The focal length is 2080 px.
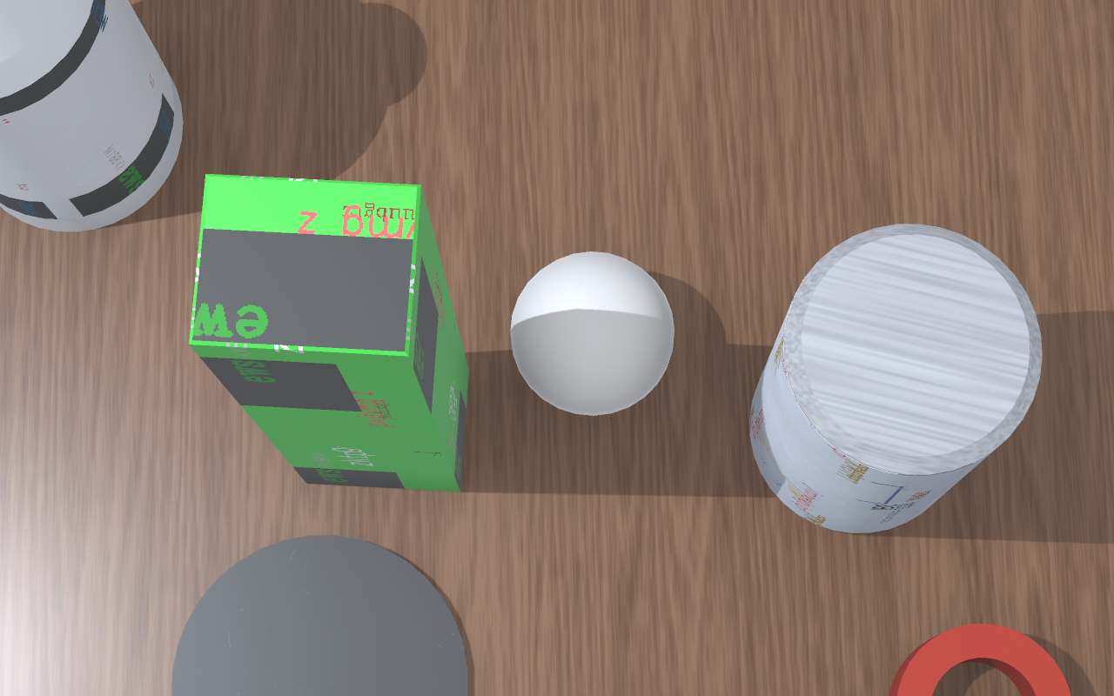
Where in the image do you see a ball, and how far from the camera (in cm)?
(592,333), 60.5 cm

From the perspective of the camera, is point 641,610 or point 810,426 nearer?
point 810,426

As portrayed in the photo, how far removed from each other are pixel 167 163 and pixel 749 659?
0.240 metres

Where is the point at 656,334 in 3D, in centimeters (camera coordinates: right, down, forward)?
(2.9, -0.4, 61.4)

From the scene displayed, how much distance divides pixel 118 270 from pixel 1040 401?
0.963 ft

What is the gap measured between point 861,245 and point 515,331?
0.416 feet

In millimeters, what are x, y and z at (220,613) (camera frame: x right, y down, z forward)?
(-103, 81, 634)

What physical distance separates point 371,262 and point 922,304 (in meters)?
0.154

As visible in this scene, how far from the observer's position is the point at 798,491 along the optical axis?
0.607 meters

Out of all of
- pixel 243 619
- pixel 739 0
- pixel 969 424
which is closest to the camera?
pixel 969 424

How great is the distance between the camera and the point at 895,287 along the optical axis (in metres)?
0.532

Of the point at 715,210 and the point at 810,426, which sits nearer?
the point at 810,426

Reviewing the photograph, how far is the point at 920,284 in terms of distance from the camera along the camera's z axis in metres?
0.532

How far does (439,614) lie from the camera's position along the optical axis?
2.077ft

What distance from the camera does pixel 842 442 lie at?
20.72 inches

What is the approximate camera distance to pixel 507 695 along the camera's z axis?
0.632m

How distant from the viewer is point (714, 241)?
0.662 meters

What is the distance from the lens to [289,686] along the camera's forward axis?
629 mm

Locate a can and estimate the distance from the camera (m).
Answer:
(893, 377), 0.527 m
